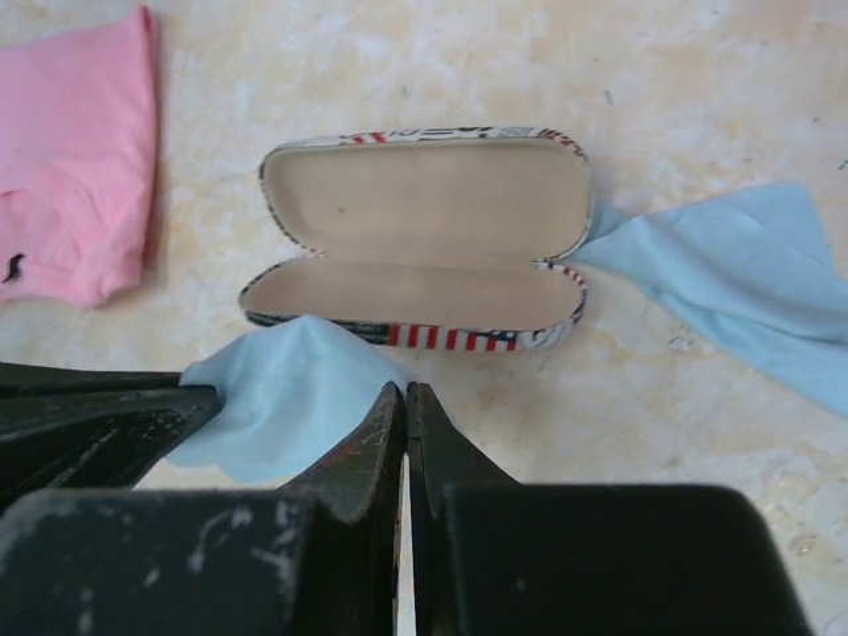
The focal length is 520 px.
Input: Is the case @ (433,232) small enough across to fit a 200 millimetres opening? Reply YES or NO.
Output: YES
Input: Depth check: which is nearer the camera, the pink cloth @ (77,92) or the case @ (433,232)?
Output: case
